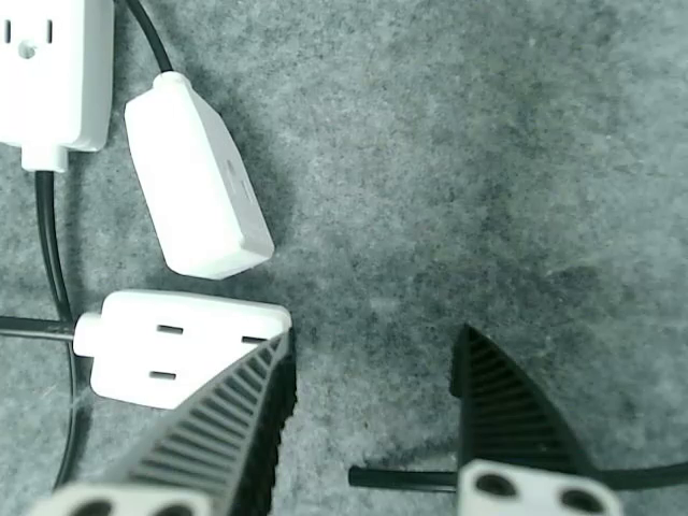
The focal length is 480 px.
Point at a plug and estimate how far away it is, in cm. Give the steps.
Pixel: (211, 228)
Endpoints: (155, 79), (228, 275)
Apparent span = √((228 - 155)² + (275 - 79)²) = 209 px
Physical span ≈ 5.5 cm
Depth = focal length · physical span / apparent span = 480 · 5.5 / 209 = 12.6 cm
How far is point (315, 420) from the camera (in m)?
0.148
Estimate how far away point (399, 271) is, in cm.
14.9
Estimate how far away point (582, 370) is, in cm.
14.7
